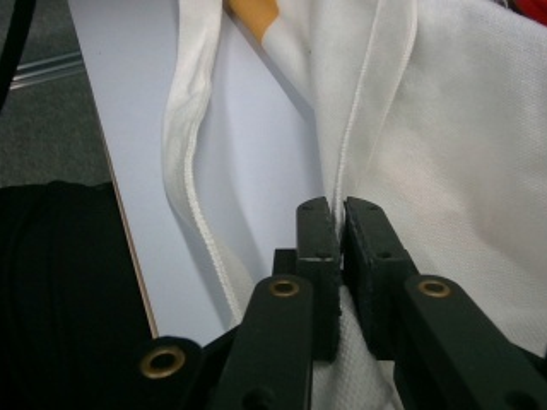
point x=45, y=17 range from camera = 119 cm
farther from camera (point x=93, y=35 vs point x=175, y=163) = Point x=93, y=35
point x=45, y=17 → point x=93, y=35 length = 125 cm
point x=180, y=263 z distance from camera = 15 cm
depth to point x=74, y=272 = 25 cm
Euclidean point x=23, y=190–point x=180, y=263 = 21 cm
